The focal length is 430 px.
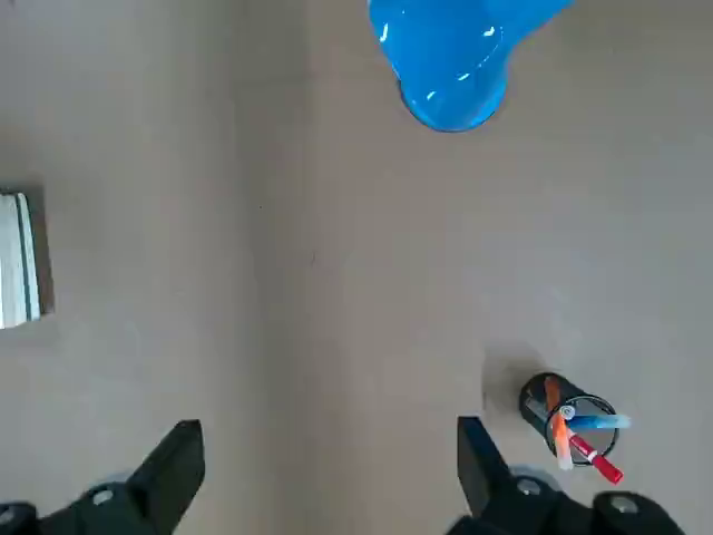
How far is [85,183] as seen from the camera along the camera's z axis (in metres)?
0.573

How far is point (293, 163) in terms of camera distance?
57.3 centimetres

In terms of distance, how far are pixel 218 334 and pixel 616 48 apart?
0.657 meters

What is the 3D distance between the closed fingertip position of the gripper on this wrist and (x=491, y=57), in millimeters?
246

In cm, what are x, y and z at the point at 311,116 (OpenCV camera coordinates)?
(-6.1, -20.2, 56.9)

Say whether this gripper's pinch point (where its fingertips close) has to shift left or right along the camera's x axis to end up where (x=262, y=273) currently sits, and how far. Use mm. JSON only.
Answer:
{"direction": "left", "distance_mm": 121}

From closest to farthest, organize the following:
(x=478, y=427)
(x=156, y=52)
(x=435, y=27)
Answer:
(x=478, y=427), (x=435, y=27), (x=156, y=52)

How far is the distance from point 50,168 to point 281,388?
0.428 m

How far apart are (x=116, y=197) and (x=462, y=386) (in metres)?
0.538

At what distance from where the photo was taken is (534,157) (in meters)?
0.577

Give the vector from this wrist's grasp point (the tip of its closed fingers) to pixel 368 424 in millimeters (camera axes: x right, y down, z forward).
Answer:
(23, 162, 449)

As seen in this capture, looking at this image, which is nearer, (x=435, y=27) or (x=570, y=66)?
(x=435, y=27)

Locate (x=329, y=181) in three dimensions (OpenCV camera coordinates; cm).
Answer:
(-3.8, -11.8, 57.6)

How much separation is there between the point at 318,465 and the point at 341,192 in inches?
15.08

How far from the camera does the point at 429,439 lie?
0.607 metres

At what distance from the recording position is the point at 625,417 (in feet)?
1.678

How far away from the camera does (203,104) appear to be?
1.857ft

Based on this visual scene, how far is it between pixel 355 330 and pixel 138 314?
29.9cm

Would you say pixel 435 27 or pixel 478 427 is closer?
pixel 478 427

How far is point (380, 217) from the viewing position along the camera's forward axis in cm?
58.0

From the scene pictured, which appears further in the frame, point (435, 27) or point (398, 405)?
point (398, 405)

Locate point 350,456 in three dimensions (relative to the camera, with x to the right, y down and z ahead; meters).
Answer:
(-0.011, 0.264, 0.607)

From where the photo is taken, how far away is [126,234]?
22.80 inches

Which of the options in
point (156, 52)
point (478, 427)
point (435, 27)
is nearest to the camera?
point (478, 427)

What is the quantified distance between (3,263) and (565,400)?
2.362ft

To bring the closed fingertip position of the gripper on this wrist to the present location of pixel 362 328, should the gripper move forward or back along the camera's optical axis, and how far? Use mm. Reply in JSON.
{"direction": "forward", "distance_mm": 437}

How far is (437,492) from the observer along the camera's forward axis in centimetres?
61.3
